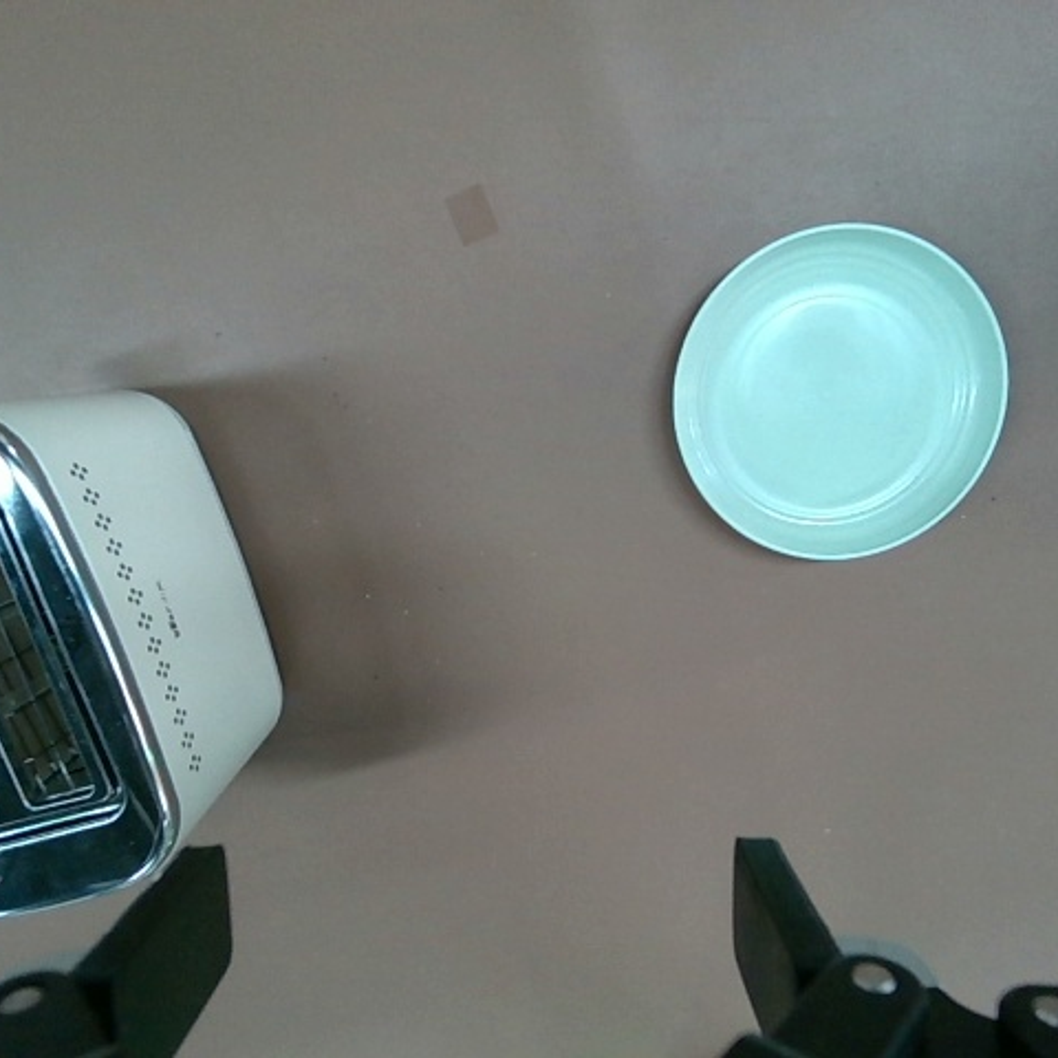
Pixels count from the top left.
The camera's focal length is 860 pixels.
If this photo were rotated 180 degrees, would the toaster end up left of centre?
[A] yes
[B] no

[B] no

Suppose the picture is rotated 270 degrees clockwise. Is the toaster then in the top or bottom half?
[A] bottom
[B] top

[A] bottom

